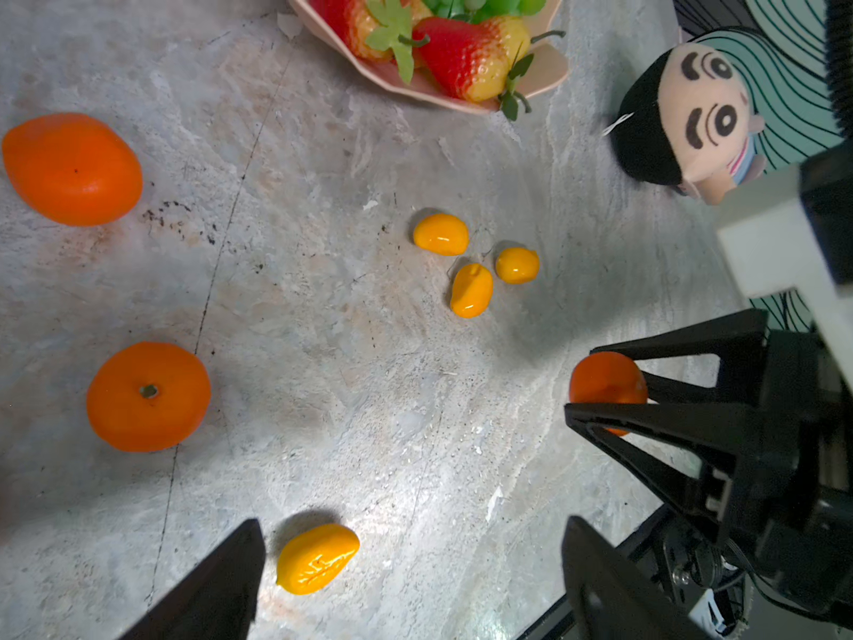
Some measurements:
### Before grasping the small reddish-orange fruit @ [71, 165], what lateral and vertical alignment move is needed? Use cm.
left by 13.2 cm, then up by 7.8 cm

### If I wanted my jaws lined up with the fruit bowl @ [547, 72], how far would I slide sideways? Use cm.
right by 8.8 cm

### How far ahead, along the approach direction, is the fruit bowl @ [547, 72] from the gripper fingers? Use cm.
about 21.9 cm

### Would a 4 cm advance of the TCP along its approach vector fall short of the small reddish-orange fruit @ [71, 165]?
yes

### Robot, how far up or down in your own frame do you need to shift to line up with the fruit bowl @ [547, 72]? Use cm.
up by 12.2 cm

